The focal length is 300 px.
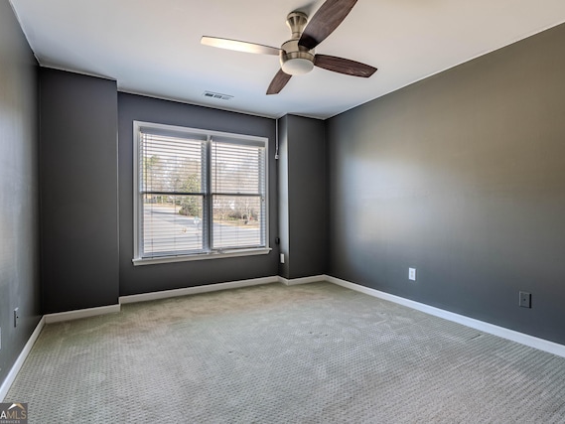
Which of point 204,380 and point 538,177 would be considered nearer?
point 204,380

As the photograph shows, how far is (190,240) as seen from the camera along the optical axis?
12.9 feet

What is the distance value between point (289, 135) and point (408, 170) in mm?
1760

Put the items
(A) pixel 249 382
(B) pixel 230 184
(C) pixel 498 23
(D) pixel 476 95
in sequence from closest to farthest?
(A) pixel 249 382, (C) pixel 498 23, (D) pixel 476 95, (B) pixel 230 184

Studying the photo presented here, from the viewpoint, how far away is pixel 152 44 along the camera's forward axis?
101 inches

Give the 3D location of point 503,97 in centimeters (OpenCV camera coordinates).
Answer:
(188, -97, 259)

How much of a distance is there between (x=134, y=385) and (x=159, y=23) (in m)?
2.52

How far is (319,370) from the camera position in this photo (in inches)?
80.4

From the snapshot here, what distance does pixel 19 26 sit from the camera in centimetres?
228

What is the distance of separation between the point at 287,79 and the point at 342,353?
2.32 meters

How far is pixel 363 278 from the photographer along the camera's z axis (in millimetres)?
3983

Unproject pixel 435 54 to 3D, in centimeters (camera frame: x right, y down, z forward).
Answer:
(137, -141, 272)

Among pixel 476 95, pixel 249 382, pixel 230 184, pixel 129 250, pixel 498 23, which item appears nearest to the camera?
pixel 249 382

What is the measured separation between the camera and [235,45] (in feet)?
7.07

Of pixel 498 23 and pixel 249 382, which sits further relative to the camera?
pixel 498 23

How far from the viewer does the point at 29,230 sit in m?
2.49

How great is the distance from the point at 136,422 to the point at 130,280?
7.53ft

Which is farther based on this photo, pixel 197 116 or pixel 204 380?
pixel 197 116

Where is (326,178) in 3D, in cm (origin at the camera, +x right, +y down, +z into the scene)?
(67, -52, 467)

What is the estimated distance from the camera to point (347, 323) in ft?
9.54

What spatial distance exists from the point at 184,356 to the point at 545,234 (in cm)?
291

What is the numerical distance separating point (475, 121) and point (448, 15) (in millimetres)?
1027

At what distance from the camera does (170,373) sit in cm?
201
